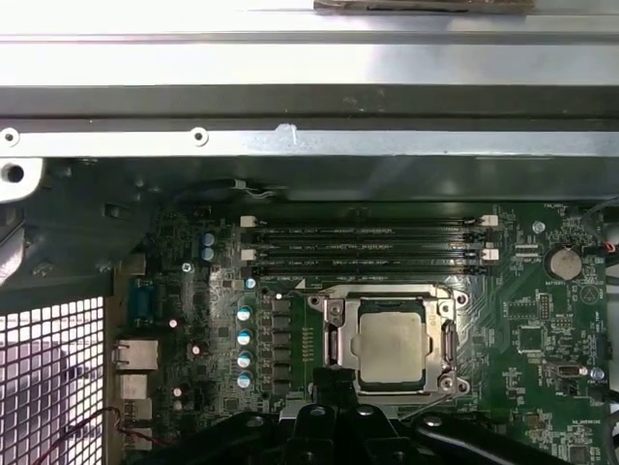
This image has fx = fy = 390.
1. what's the real distance the spot at pixel (282, 136) to the spot at pixel (361, 110)
(in inches) Tell me briefly.
Around 0.8 in, point to point.
2. Find a socket and give the pixel.
(391, 383)
3. What's the distance between the spot at pixel (381, 109) and the spot at pixel (422, 386)? (in inches) Answer in a sentence.
It's about 7.7 in.
